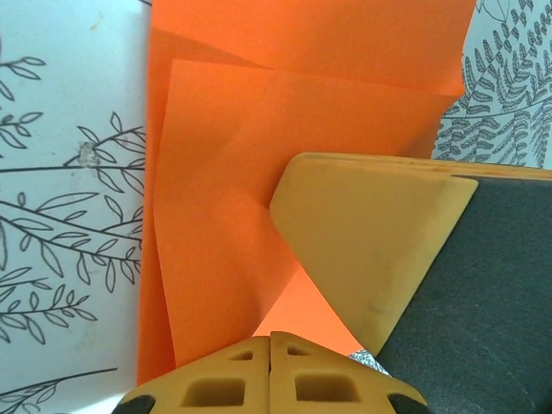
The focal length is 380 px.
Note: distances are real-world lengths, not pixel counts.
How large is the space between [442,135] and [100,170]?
0.357 ft

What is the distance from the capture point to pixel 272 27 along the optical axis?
0.076 m

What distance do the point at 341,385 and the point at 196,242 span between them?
0.040m

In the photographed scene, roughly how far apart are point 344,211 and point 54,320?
6.0 centimetres

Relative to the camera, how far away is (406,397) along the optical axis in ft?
0.203

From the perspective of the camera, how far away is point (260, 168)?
8.3cm

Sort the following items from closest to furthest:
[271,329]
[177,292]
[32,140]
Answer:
[32,140]
[177,292]
[271,329]

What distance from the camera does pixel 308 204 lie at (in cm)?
8.0

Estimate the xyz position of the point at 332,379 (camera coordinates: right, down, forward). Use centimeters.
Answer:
(1.1, 3.3, 7.1)

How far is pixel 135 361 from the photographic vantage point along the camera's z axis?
86 millimetres

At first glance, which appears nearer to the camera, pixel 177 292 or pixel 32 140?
pixel 32 140

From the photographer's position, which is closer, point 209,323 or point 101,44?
point 101,44

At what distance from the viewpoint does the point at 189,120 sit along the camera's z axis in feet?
0.233

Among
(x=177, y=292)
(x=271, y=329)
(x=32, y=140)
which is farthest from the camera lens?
(x=271, y=329)

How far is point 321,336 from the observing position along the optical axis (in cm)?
12.1

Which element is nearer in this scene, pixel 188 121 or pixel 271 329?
pixel 188 121

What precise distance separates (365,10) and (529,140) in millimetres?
125

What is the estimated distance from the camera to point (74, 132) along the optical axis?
0.063 meters

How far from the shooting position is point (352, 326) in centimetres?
6.9

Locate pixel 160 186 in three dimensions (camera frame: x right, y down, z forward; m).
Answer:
(-0.023, -0.004, 0.073)

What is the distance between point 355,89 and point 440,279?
0.160ft

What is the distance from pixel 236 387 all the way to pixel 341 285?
2.8 centimetres

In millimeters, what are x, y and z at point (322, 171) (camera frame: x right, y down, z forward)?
(9, -7, 78)
